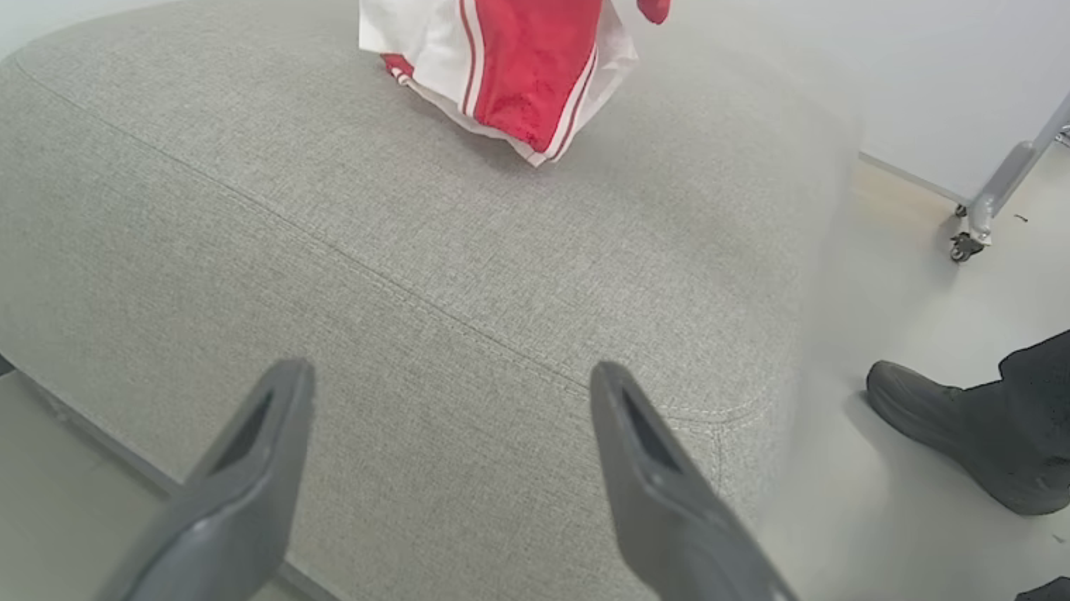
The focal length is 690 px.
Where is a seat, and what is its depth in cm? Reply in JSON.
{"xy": [413, 287], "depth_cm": 34.6}
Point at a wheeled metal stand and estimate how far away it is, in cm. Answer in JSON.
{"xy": [1007, 172], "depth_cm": 148.0}
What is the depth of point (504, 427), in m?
0.332
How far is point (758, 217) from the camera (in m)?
0.454
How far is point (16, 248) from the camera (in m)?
0.438
